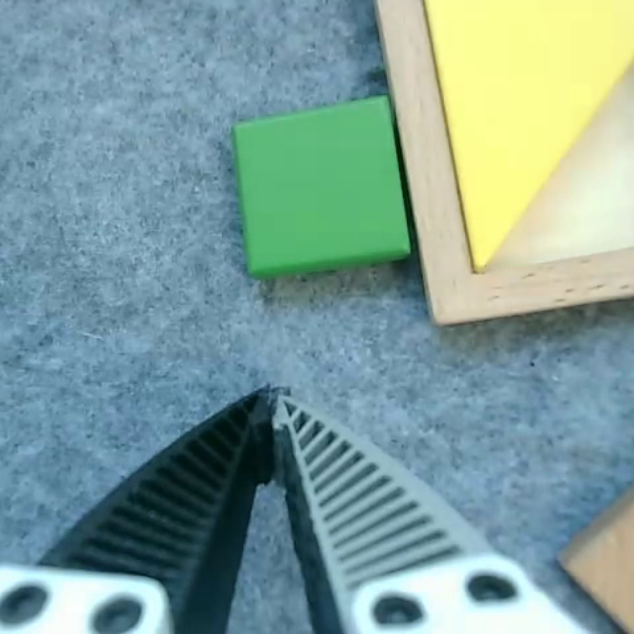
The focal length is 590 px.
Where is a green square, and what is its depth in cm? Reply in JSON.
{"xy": [324, 185], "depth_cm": 12.3}
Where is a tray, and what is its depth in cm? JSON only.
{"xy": [443, 270], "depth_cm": 12.0}
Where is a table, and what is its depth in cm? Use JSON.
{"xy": [32, 264], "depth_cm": 14.0}
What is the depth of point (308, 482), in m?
0.094
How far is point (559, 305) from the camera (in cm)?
11.7
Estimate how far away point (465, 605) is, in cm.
7.0
